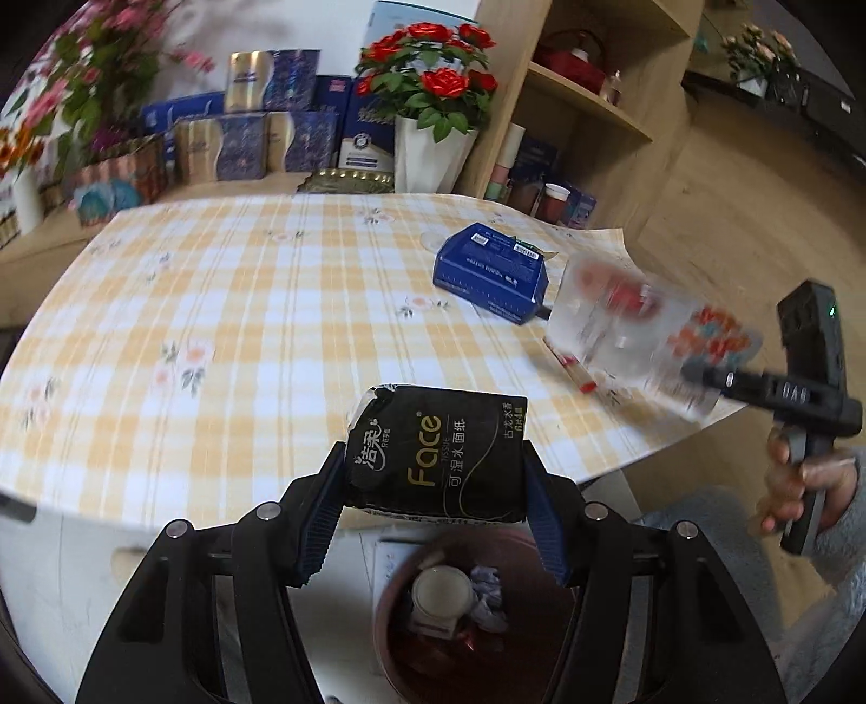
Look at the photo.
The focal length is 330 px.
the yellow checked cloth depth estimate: 27.3 centimeters
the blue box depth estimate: 37.3 centimeters
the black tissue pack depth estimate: 10.9 centimeters
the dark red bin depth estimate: 36.3 centimeters
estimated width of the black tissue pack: 6.0 centimeters
